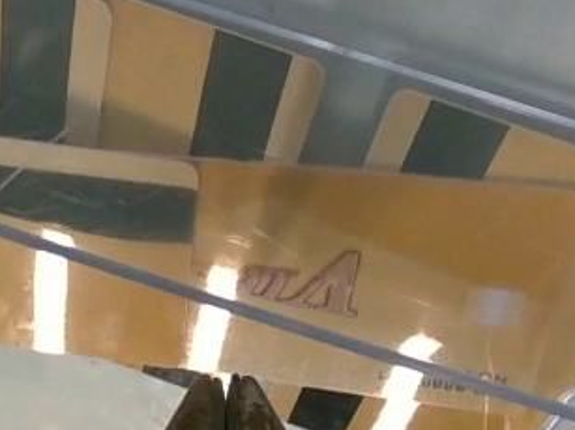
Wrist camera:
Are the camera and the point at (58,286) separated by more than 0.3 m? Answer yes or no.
No.

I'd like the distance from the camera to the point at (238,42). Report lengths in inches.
5.2

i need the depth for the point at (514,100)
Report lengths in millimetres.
131

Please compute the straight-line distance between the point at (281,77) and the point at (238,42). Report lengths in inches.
0.3

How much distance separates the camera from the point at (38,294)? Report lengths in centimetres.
16.1

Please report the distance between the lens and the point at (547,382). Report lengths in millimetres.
158

